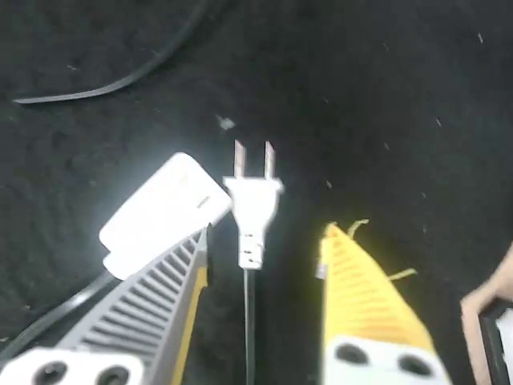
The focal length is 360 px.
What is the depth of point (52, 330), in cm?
16.5
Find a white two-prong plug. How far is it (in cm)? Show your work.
Pixel: (253, 194)
Edges: (232, 208), (278, 199)
Apparent size = sqrt((278 - 232)**2 + (208 - 199)**2) = 47 px
True size ~ 2.2 cm
Depth = focal length * true size / apparent size = 360 * 2.2 / 47 = 16.9 cm
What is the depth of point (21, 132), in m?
0.176
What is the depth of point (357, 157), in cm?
18.0
